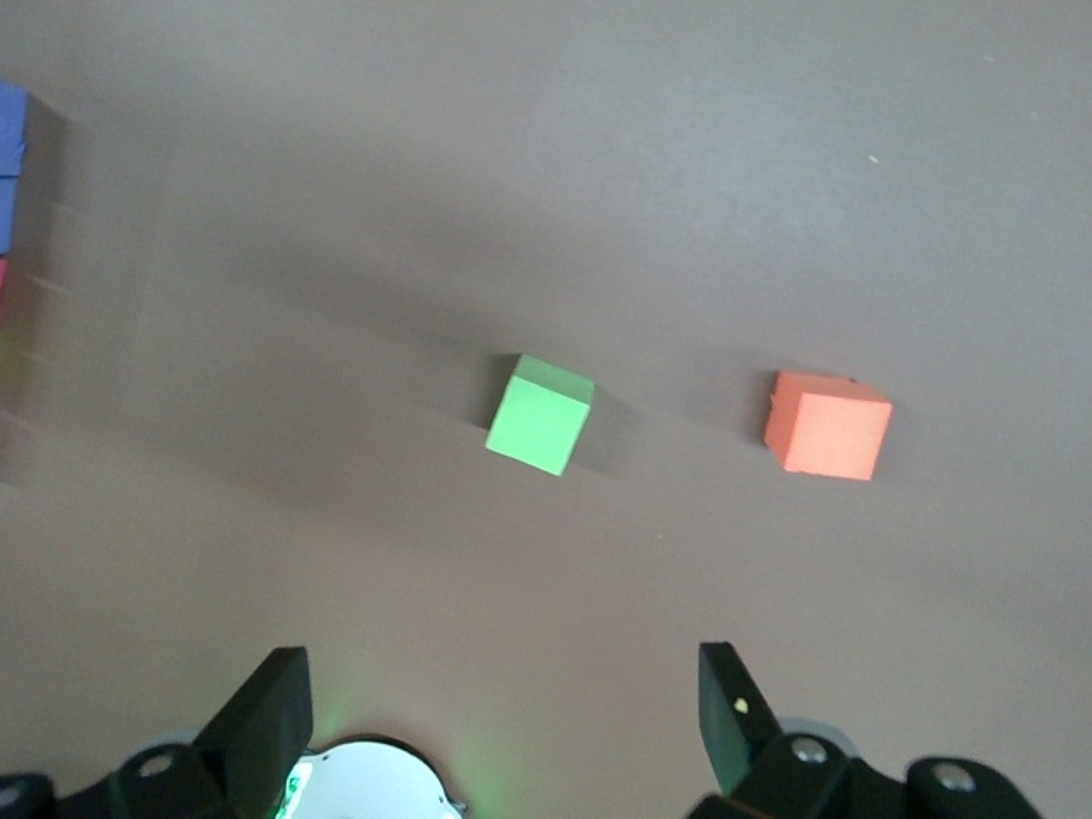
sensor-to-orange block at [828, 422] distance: 45.3 centimeters
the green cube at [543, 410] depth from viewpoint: 46.9 centimeters
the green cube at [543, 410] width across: 6.1 centimeters
